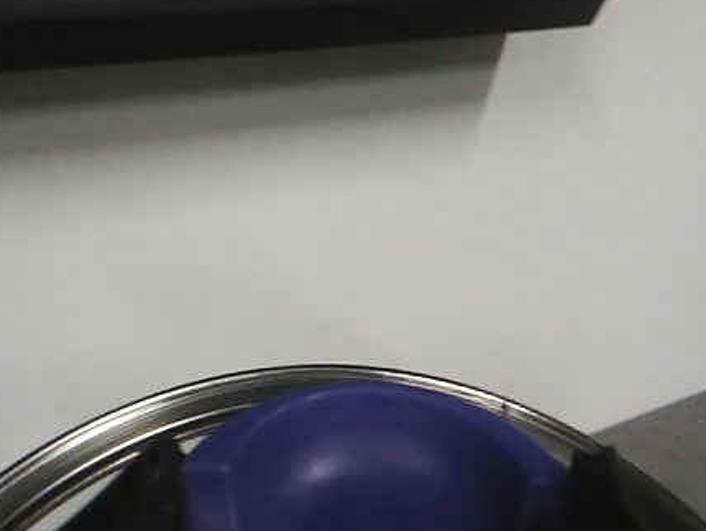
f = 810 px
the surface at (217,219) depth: 0.403 m
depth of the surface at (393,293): 0.469 m
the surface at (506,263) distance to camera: 0.503 m
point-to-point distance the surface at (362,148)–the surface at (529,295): 0.165 m
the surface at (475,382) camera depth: 0.525 m
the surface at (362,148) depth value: 0.429 m
